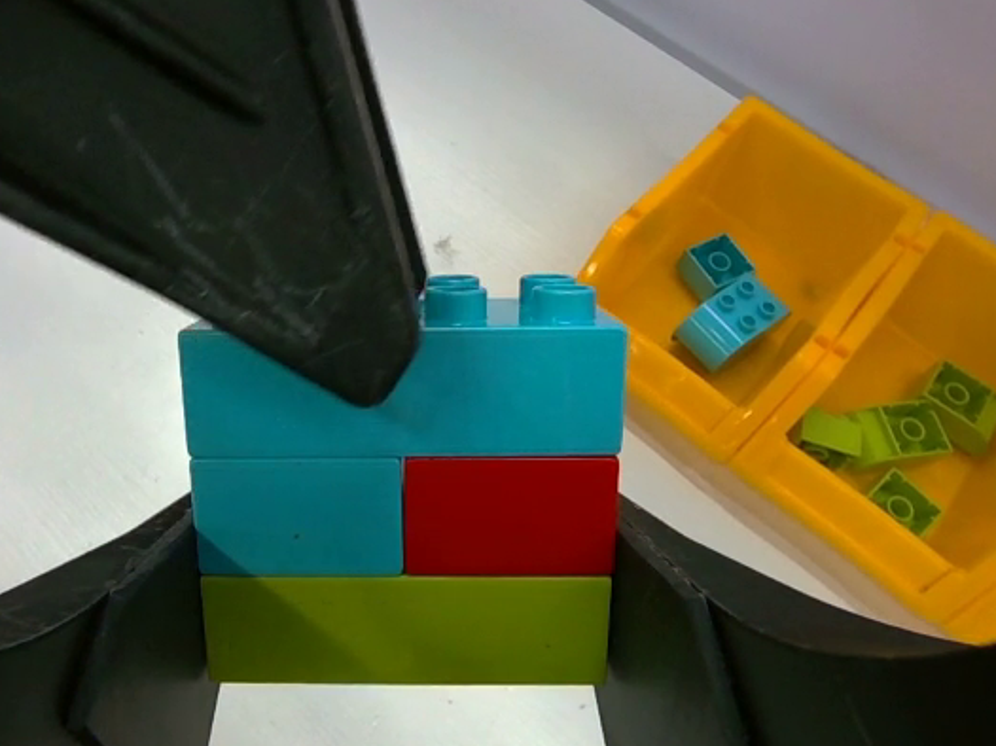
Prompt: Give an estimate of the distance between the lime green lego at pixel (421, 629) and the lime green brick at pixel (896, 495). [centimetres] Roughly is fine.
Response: 38

